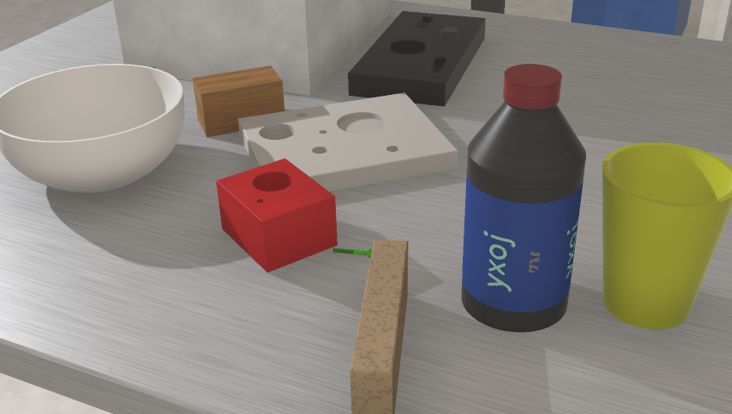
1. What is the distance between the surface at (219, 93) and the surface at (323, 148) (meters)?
0.11
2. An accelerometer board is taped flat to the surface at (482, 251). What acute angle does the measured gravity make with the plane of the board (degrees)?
0
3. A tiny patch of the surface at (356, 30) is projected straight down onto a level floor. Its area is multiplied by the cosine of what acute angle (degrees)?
90
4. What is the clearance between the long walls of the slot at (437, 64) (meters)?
0.01
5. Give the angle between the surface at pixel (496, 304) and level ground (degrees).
89
